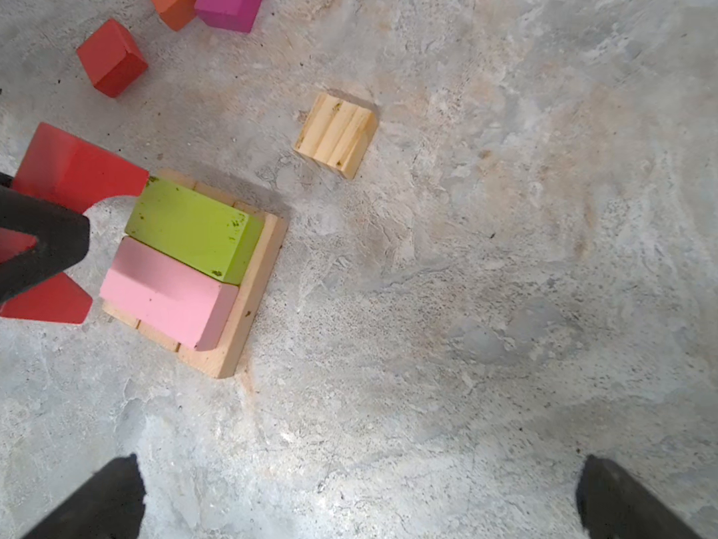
<question>Tell the distance of the fingers tips to the lime-green brick seen at 196,229. [cm] Round it. Reply in plain English.</question>
<answer>Measured from the fingertips, the lime-green brick seen at 196,229 is 14 centimeters away.</answer>
<question>Would the gripper still be short of the red cube seen at 111,57 after advancing 10 centimeters in the direction it points?</question>
<answer>yep</answer>
<question>Would a move to the left bring the gripper in line with the red cube seen at 111,57?</question>
<answer>yep</answer>
<question>What is the distance between the camera and the pink brick seen at 178,302 in cm? Round it. Reply in plain English.</question>
<answer>The pink brick seen at 178,302 is at a depth of 20 centimeters.</answer>
<question>The pink brick seen at 178,302 sideways from the fingers: how far in cm? Round it. Reply in plain English.</question>
<answer>The sideways correction needed to align the end effector with the pink brick seen at 178,302 is 8 centimeters left.</answer>
